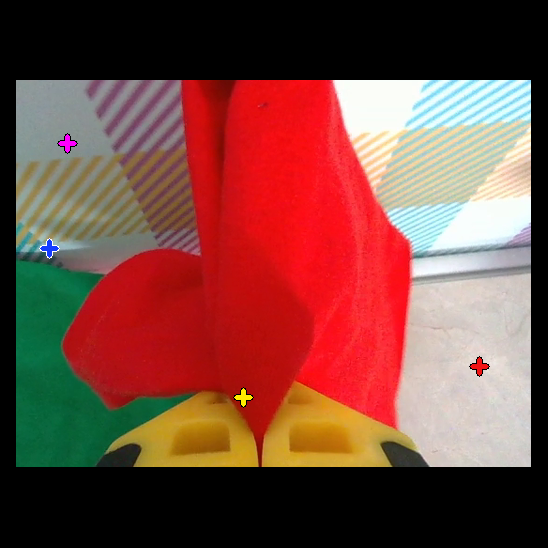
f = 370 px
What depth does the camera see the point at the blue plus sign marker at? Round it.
29 centimetres.
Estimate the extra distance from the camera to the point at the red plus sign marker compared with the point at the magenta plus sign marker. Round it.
14 centimetres.
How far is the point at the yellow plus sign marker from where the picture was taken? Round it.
8 centimetres.
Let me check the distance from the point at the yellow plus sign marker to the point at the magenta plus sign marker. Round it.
19 centimetres.
